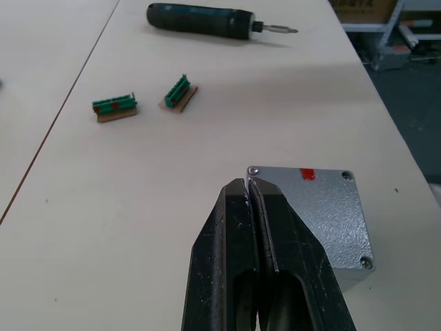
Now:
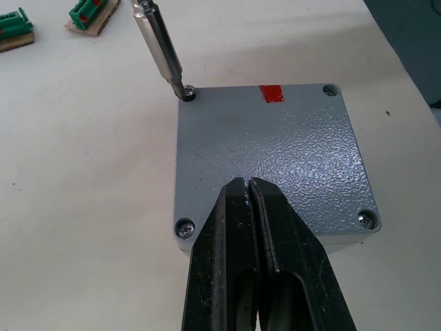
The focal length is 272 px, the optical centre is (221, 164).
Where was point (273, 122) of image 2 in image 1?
[305, 192]
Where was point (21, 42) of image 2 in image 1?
[128, 114]
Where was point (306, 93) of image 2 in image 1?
[328, 175]
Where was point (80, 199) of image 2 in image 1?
[164, 229]
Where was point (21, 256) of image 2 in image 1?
[124, 263]
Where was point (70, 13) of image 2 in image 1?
[165, 98]
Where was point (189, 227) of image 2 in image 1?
hidden
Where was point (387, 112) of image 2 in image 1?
[396, 189]
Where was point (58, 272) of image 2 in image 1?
[148, 277]
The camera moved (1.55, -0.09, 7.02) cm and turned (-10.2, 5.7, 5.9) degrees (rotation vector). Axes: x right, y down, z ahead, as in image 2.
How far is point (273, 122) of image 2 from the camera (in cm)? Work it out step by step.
Same point in image 1: (305, 192)
Lens distortion: small
With the camera's turn undone = (305, 192) rotated by (10.2, -5.7, -5.9) degrees = (276, 136)
Parallax in y = 136 - 122 = 14 px
Pixels from centre = 136 - 164 = -28 px
Depth = (focal length * move down - pixels from centre * move ahead) / parallax = (272 * (-0.09) - (-28) * 7.02) / 14 = (-24.48 - (-196.56)) / 14 = 172.08 / 14 = 12.3 cm
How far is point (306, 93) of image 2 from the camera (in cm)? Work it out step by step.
Same point in image 1: (328, 175)
Lens distortion: small
With the camera's turn undone = (328, 175) rotated by (10.2, -5.7, -5.9) degrees = (297, 117)
Parallax in y = 117 - 93 = 24 px
Pixels from centre = 117 - 164 = -47 px
Depth = (focal length * move down - pixels from centre * move ahead) / parallax = (272 * (-0.09) - (-47) * 7.02) / 24 = (-24.48 - (-329.94)) / 24 = 305.46 / 24 = 12.7 cm
